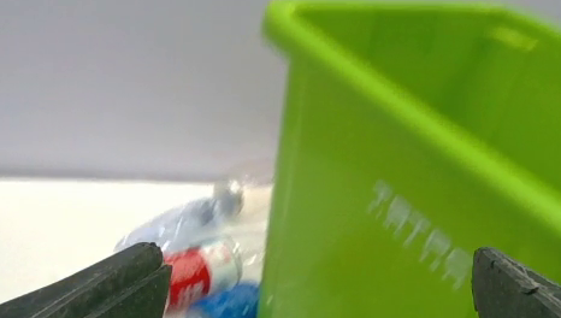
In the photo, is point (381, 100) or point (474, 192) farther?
point (381, 100)

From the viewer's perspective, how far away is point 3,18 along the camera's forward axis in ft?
2.093

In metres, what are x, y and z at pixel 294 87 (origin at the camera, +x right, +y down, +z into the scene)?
(0.010, -0.046, 0.346)

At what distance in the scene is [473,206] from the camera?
23.7 cm

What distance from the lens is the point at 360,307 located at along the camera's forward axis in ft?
1.126

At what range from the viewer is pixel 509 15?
0.487 metres

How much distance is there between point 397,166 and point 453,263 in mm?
59

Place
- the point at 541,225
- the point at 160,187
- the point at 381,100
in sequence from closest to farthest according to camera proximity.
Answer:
the point at 541,225
the point at 381,100
the point at 160,187

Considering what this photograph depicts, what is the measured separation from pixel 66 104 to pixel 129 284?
63.8 centimetres

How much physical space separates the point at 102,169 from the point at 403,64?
488mm

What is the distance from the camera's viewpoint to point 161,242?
0.638 m

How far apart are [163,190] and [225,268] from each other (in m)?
0.222

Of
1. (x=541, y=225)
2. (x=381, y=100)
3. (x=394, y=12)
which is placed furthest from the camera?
(x=394, y=12)

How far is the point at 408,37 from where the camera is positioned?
0.444m

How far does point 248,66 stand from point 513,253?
543 mm

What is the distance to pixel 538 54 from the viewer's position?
47.3cm

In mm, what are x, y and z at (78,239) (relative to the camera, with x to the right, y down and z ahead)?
(-249, 101, 670)

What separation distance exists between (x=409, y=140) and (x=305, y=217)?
14.1cm

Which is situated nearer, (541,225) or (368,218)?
(541,225)

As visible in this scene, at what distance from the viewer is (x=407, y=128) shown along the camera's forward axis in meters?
0.249

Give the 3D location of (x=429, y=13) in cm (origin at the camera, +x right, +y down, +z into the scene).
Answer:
(12.8, -12.4, 44.4)

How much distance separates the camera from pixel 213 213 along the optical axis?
0.711 m

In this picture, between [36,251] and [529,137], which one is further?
[36,251]
